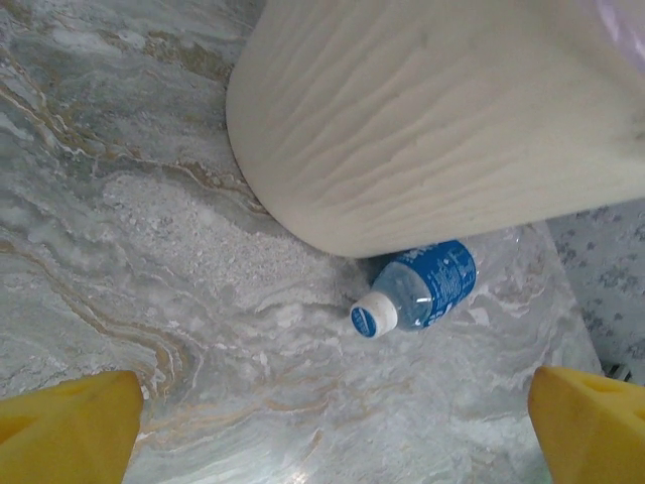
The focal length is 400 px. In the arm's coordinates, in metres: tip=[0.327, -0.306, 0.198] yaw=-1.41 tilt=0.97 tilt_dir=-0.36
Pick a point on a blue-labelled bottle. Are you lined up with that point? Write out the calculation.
Blue-labelled bottle: at (428, 287)
Where the gripper would land if lowered vertically: (154, 387)
Offset right in the image ≈ 0.172 m
Offset up in the image ≈ 0.071 m
Image right, in the arm's axes = (cos(yaw), sin(yaw)) = (cos(-1.41), sin(-1.41)) = (0.160, -0.987)
Image up, in the arm's axes = (-sin(yaw), cos(yaw)) = (0.987, 0.160)
Move = offset right × image right + offset up × image up = 0.172 × (0.160, -0.987) + 0.071 × (0.987, 0.160) = (0.098, -0.158) m
New position = tip + move = (0.327, -0.306) + (0.098, -0.158) = (0.425, -0.464) m
Distance to move = √(0.098² + (-0.158)²) = 0.186 m
Lined up (within 0.02 m)? 0.186 ≥ 0.02, so no
